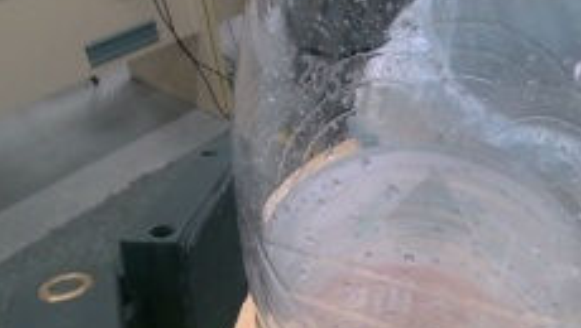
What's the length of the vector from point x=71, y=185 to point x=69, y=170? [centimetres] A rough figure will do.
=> around 9 cm
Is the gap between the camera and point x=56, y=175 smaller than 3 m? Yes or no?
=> yes
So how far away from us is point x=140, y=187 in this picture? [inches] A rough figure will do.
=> around 66 in
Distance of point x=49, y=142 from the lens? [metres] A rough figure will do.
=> around 1.92 m
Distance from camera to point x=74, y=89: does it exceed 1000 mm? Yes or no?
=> yes
